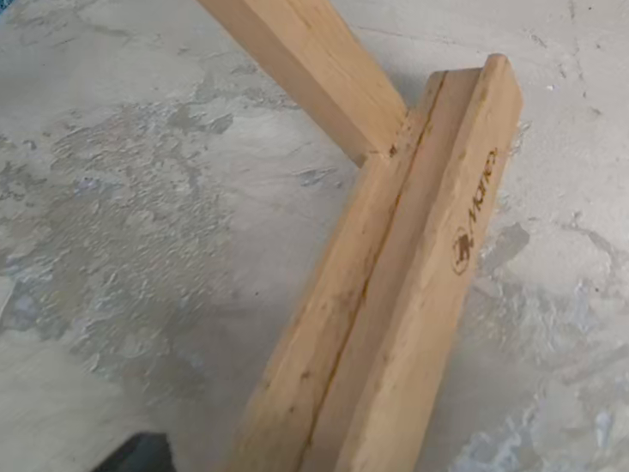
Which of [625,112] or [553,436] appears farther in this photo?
[625,112]

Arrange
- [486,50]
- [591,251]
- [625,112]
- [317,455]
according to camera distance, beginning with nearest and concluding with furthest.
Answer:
[317,455] < [591,251] < [625,112] < [486,50]

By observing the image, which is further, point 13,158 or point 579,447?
point 13,158

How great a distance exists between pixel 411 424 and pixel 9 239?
160mm

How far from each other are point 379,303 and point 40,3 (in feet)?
0.771

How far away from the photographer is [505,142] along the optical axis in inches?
5.84

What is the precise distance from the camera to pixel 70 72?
0.259 meters

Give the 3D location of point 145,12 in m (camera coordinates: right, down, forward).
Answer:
(-0.073, -0.095, 0.273)

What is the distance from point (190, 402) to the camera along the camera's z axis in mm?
184

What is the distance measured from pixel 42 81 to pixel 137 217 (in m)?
0.082

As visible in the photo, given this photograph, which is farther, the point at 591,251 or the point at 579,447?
the point at 591,251

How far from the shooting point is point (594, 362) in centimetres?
16.3

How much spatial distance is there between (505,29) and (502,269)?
111 millimetres

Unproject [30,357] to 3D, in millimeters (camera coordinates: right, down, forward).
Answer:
(-78, 30, 200)

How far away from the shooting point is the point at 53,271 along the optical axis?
0.213 m

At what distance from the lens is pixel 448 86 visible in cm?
15.9

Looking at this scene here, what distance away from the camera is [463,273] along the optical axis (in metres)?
0.133

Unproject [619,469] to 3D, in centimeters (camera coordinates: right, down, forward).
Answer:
(8.2, 5.9, 15.0)

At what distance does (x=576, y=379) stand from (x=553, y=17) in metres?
0.152

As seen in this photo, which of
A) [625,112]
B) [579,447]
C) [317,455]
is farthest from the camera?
[625,112]

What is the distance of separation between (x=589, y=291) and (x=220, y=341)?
0.114 m

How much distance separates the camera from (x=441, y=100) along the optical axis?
0.512 feet

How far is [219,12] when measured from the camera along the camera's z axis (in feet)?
0.398
